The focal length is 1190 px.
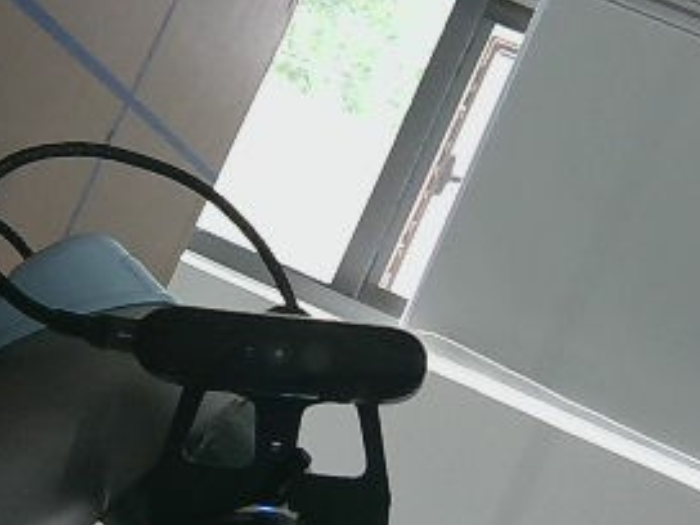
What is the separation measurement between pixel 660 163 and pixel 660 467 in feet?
1.74

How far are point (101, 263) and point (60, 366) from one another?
0.170 ft

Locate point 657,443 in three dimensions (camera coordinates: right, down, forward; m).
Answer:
(0.537, 0.318, 2.104)

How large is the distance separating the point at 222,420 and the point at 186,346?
68 mm

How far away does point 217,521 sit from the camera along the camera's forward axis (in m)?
0.34

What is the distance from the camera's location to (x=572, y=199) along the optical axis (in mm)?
2145

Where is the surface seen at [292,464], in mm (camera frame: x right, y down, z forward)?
(-18, 61, 361)

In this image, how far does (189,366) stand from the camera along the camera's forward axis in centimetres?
33.8

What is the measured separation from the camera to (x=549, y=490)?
6.765ft

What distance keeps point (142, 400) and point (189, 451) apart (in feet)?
0.22

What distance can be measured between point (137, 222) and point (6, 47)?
0.40m

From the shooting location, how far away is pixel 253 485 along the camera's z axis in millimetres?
356

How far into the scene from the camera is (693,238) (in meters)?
2.12

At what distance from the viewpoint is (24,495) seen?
0.41 m

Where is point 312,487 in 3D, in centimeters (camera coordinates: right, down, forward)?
(-1.1, 6.9, 36.5)

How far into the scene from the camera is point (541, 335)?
7.023ft

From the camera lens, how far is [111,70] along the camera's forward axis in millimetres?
896

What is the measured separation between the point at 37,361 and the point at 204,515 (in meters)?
0.12
